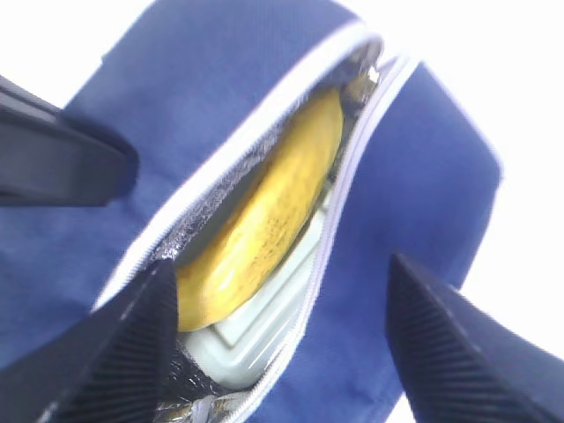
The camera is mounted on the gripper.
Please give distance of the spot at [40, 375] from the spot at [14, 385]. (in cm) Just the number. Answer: 0.4
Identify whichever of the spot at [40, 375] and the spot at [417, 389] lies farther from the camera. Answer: spot at [417, 389]
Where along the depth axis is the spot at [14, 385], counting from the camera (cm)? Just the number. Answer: 6.5
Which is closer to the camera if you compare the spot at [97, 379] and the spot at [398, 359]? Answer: spot at [97, 379]
